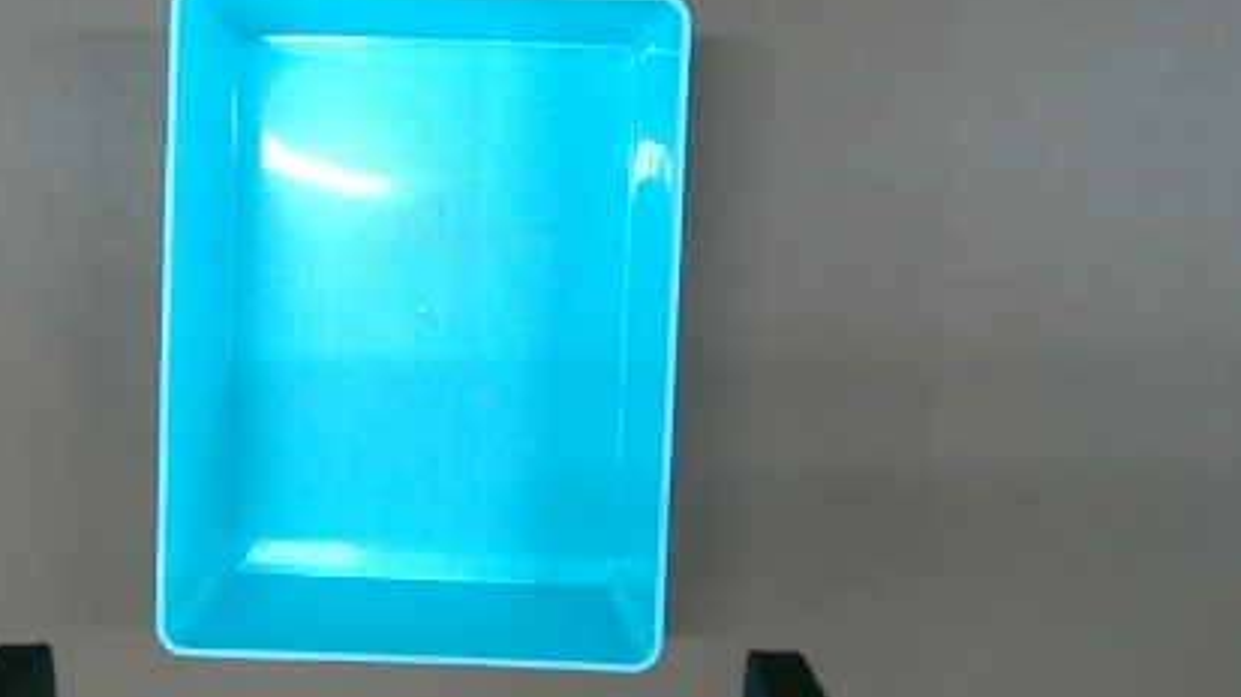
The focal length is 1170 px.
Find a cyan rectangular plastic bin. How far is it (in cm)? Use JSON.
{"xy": [419, 247], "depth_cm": 64.5}
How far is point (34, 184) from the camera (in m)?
0.642
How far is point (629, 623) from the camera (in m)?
0.592
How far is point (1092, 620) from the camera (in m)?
0.654
